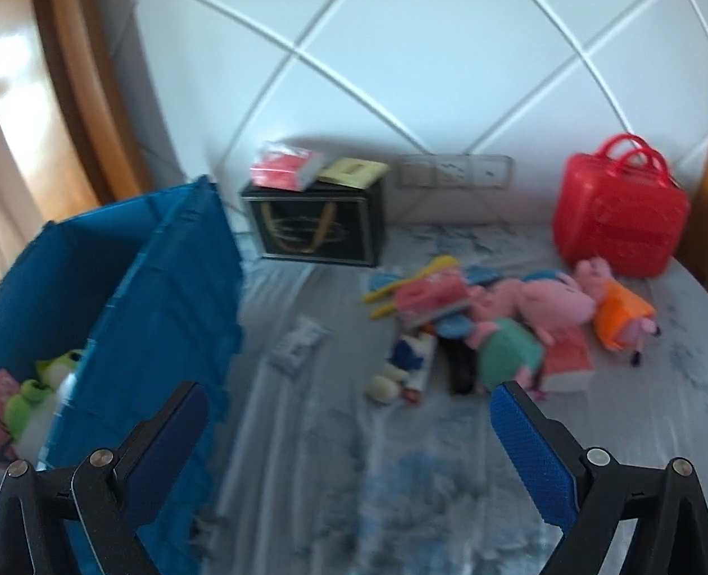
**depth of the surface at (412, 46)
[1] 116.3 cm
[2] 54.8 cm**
[2] 54.8 cm

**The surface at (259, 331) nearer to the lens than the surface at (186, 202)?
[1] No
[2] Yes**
[1] No

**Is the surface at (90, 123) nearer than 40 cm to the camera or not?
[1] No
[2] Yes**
[1] No

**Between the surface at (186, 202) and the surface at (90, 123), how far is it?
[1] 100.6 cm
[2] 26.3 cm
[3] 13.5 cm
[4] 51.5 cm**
[4] 51.5 cm

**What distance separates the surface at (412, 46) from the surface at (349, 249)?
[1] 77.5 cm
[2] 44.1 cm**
[2] 44.1 cm

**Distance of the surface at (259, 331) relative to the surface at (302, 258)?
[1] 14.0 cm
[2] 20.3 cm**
[2] 20.3 cm

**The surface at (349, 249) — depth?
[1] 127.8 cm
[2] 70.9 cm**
[2] 70.9 cm

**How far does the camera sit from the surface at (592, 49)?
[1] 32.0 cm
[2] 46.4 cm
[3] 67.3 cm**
[2] 46.4 cm

